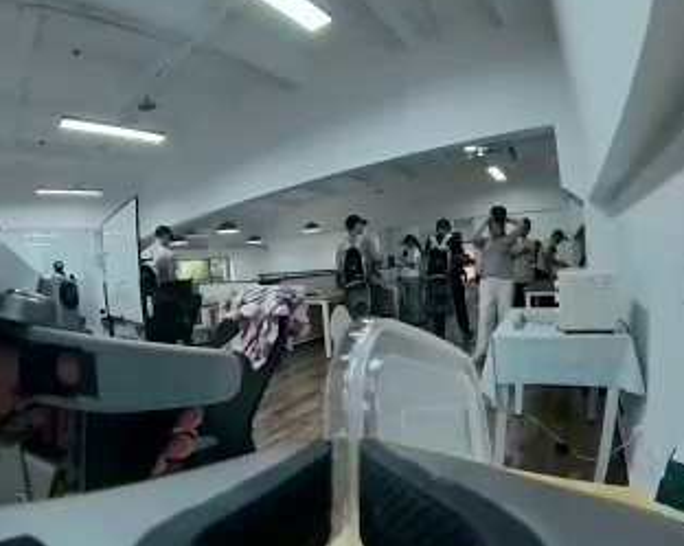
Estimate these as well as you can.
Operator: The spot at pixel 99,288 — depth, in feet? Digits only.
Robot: 17.0
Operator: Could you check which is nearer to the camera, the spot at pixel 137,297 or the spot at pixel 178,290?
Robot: spot at pixel 137,297
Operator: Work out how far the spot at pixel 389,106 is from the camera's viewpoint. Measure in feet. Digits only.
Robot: 10.2
